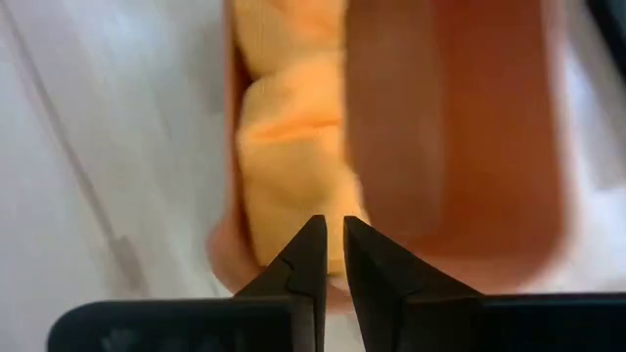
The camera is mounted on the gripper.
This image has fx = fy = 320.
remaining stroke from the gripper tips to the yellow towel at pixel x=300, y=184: 34 millimetres
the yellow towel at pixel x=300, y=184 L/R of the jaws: left
